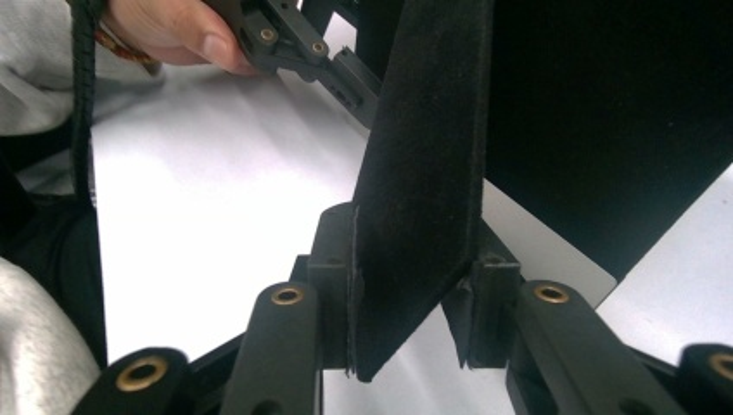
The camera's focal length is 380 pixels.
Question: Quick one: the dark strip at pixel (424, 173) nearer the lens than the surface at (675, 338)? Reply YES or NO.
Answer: YES.

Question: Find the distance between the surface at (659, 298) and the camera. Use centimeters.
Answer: 13.9 centimeters.

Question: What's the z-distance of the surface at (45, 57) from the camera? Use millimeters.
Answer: 231 millimeters.

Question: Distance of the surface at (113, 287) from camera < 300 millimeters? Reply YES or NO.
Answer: YES.

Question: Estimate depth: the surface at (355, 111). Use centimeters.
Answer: 18.2 centimeters.

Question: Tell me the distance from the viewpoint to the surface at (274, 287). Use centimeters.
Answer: 7.0 centimeters.

